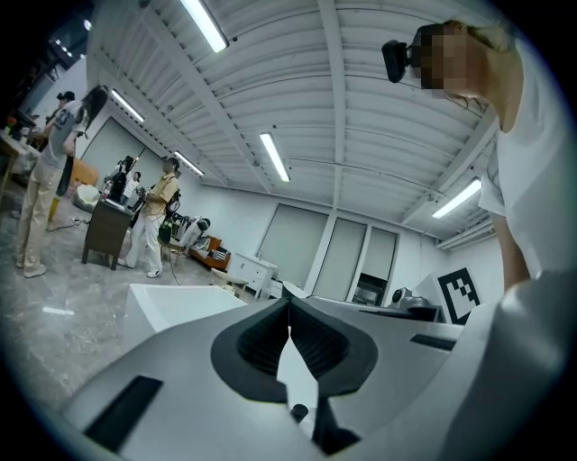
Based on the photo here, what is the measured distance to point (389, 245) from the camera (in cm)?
294.5

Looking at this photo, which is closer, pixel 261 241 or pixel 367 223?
pixel 367 223

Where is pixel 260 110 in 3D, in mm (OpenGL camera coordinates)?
(-421, 1904, -1671)

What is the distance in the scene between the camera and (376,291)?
9.127ft

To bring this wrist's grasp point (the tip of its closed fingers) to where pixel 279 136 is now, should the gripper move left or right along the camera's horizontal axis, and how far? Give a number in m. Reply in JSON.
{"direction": "left", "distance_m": 0.153}

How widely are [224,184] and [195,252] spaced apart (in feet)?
8.447

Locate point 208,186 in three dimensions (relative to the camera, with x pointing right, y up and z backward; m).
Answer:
(-3.284, 1.925, -5.090)

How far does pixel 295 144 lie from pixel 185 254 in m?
4.028

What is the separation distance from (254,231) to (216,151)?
8.217ft

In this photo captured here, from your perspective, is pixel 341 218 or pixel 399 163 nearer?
pixel 399 163

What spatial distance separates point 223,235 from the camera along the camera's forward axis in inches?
165.04

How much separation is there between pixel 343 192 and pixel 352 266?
69.30 inches

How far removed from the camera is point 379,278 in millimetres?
2836

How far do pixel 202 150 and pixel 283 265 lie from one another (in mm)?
4009

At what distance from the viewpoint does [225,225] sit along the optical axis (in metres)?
4.284

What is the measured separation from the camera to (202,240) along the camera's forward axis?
375.3 cm

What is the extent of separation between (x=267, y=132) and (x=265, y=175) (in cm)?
175.3

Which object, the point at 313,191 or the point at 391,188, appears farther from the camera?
the point at 313,191

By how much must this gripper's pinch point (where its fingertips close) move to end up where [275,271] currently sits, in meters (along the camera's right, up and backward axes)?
(-0.320, -0.970, -3.386)

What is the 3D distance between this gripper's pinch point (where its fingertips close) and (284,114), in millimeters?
2379

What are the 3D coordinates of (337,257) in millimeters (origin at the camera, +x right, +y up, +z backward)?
(1225, -596, -3178)

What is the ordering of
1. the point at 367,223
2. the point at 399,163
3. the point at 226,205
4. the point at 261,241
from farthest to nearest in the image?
the point at 226,205, the point at 261,241, the point at 367,223, the point at 399,163

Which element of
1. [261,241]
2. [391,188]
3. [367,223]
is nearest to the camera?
[391,188]

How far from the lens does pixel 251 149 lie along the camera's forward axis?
2.658 m

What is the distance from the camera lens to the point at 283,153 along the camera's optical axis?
2.496 metres

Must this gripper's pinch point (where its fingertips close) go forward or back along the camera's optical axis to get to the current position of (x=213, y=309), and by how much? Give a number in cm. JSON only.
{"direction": "forward", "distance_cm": 85.2}

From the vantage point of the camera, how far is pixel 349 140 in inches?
67.01
